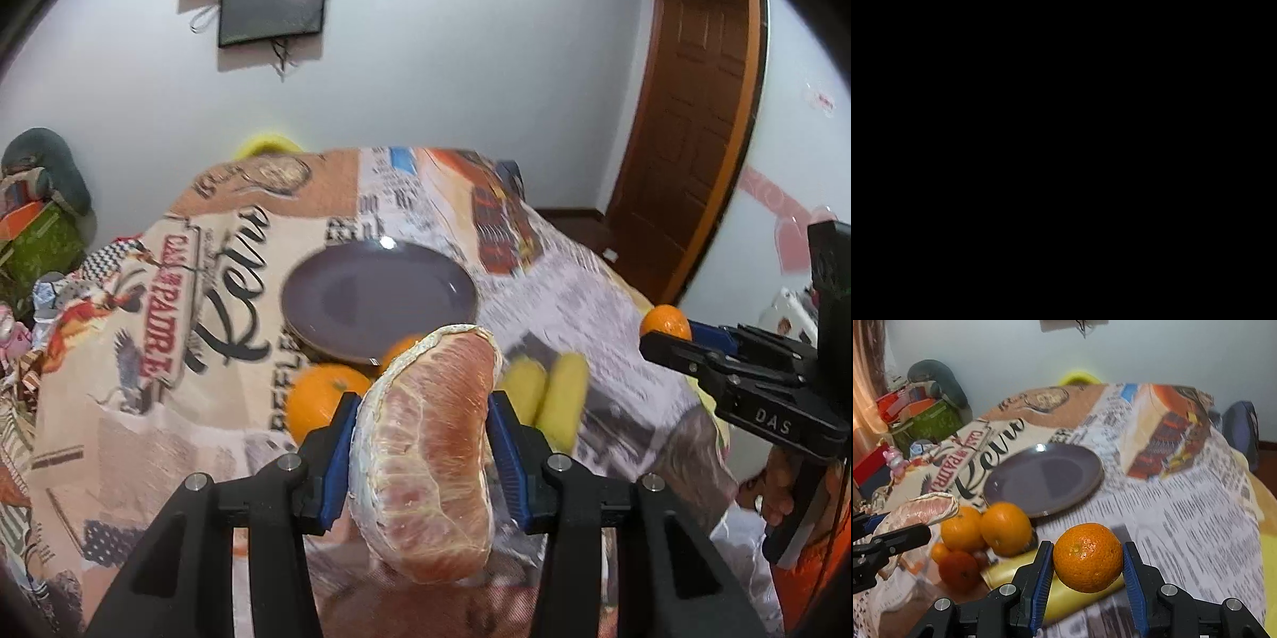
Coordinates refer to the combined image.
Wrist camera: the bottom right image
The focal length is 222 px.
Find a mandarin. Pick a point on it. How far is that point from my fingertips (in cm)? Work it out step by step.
Where the fingertips would meet: at (1087, 556), depth ≈ 12.9 cm
Mandarin: at (1087, 557), depth ≈ 9.8 cm
Ahead = object depth − fingertip depth = 9.8 − 12.9 = -3.1 cm
Right of the fingertips ≈ 0.0 cm
Down from the fingertips ≈ -0.8 cm
Straight-line distance = √(ahead² + right² + down²) = √((-3.1)² + 0.0² + (-0.8)²) = 3.2 cm
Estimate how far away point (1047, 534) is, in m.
0.270
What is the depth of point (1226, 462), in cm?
32.5
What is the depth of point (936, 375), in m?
1.144
